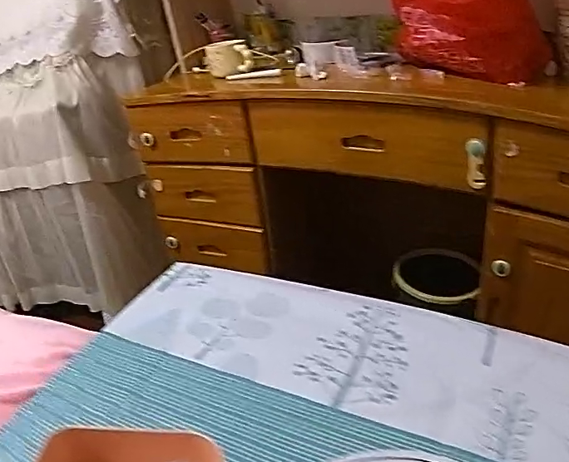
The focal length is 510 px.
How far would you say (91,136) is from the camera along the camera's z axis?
125.5cm

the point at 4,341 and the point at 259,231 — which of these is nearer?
the point at 4,341

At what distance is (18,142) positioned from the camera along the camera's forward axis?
129.0cm

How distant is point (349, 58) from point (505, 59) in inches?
13.57

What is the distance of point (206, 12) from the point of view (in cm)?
140.3

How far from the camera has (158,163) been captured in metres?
1.237

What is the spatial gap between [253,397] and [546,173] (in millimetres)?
706

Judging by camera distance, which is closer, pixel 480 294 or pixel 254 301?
pixel 254 301

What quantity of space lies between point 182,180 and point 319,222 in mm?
380

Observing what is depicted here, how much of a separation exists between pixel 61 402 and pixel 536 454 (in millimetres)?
378

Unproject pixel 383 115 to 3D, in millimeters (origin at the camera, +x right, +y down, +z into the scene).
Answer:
(187, -221, 929)

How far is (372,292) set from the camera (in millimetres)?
1451

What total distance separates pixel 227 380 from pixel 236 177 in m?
0.808

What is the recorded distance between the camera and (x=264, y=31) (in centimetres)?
143.8

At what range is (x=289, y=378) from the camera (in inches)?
15.19

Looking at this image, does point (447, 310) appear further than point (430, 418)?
Yes

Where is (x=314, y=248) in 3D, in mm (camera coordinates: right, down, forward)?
(79, 47, 1380)

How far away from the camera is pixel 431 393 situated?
1.174ft

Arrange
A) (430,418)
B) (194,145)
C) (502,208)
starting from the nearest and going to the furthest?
(430,418) → (502,208) → (194,145)

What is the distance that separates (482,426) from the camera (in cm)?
32.4

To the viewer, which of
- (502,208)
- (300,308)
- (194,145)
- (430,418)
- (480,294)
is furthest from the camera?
(194,145)

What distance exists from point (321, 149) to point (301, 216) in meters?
0.306

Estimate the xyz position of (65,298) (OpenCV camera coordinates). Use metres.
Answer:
(-0.716, 0.206, 1.553)
